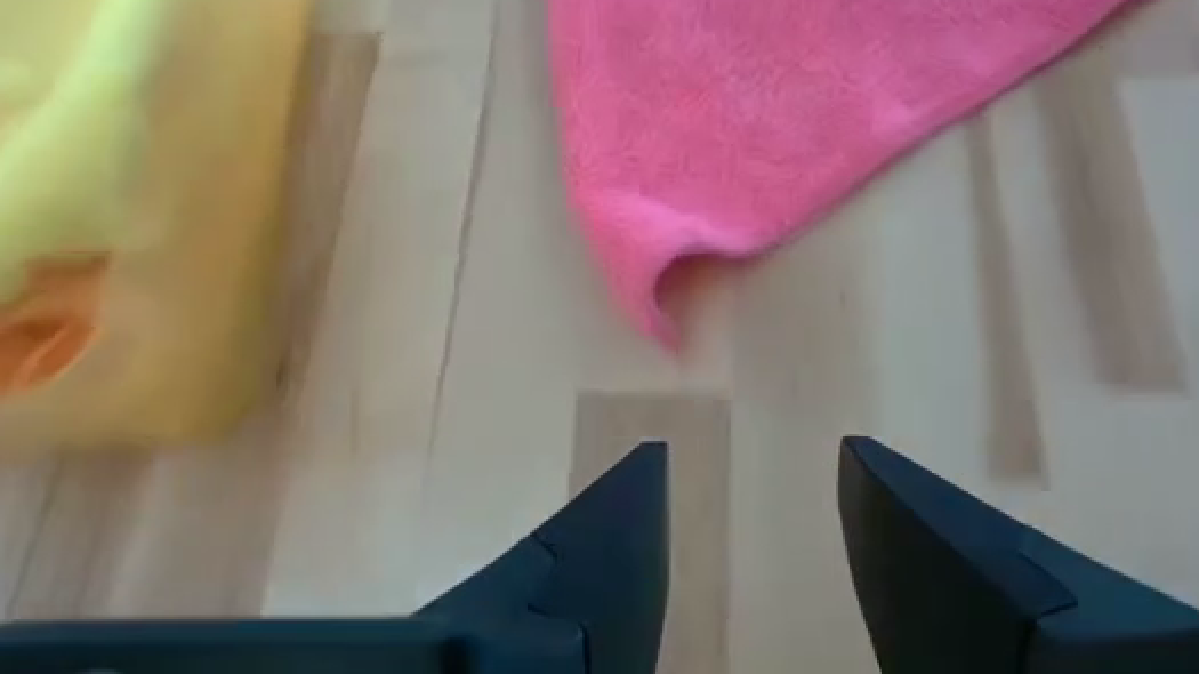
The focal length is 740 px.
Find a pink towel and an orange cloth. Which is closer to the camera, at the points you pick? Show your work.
Pink towel: pixel (775, 49), depth ≈ 26.2 cm
Orange cloth: pixel (14, 346), depth ≈ 17.3 cm
Comparison: 17.3 < 26.2
Closer: orange cloth
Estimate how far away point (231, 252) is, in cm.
22.2
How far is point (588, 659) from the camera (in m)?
0.057
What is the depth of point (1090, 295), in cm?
22.1
